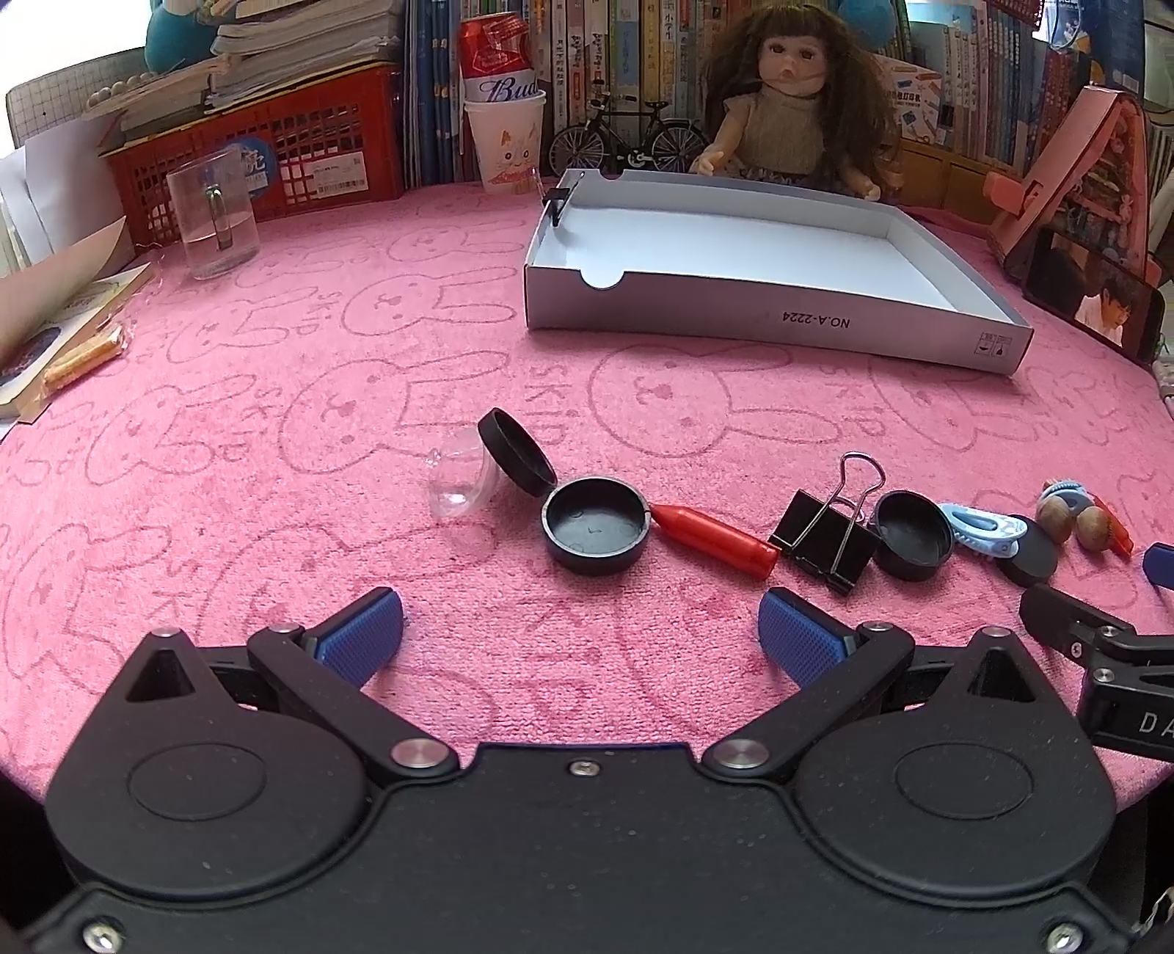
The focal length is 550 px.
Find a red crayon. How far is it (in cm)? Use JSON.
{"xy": [716, 540], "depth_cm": 16.3}
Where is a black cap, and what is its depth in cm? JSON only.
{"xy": [596, 522], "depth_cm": 17.3}
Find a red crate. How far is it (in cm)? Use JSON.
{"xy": [257, 158], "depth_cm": 44.4}
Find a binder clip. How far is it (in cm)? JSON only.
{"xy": [830, 540], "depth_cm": 16.1}
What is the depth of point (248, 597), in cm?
15.4
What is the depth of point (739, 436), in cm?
21.3
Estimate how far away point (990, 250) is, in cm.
45.6
